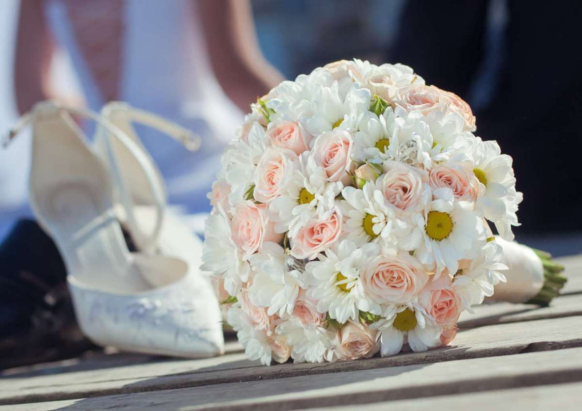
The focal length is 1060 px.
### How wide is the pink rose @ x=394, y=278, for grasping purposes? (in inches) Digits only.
1.6

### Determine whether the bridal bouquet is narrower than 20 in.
Yes.

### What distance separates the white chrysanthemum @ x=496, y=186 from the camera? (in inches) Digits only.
27.0

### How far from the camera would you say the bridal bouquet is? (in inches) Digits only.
26.1

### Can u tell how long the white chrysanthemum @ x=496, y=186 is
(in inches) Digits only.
2.6

